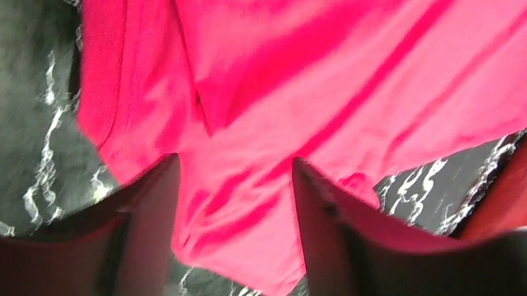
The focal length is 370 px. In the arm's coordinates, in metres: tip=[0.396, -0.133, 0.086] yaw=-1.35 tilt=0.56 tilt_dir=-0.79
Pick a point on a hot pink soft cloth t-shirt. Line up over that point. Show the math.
Hot pink soft cloth t-shirt: pixel (350, 28)
Where the gripper would land: (178, 90)
Error right in the image ≈ 0.112 m
Error up in the image ≈ 0.018 m
Image right, in the arm's axes = (cos(yaw), sin(yaw)) = (cos(-1.35), sin(-1.35)) = (0.219, -0.976)
Image up, in the arm's axes = (-sin(yaw), cos(yaw)) = (0.976, 0.219)
Move = error right × image right + error up × image up = 0.112 × (0.219, -0.976) + 0.018 × (0.976, 0.219) = (0.042, -0.105) m
Goal = tip + move = (0.396, -0.133) + (0.042, -0.105) = (0.438, -0.238) m
Length of the move = √(0.042² + (-0.105)²) = 0.113 m
Lined up to begin with (within 0.02 m)? 0.113 ≥ 0.02, so no
